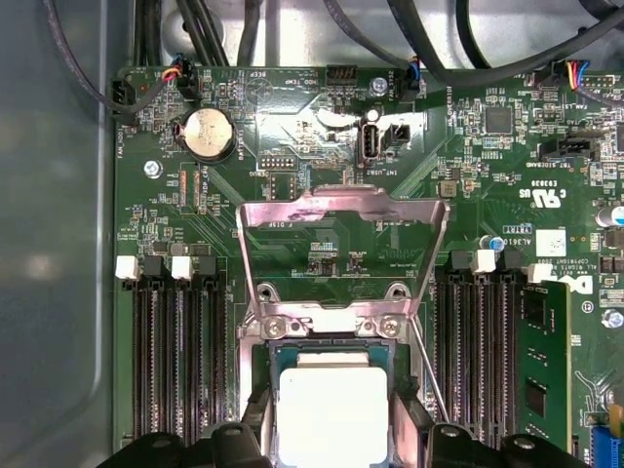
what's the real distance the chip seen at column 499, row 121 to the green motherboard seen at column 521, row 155 ~0.018 m.
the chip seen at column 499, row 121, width ~0.012 m.
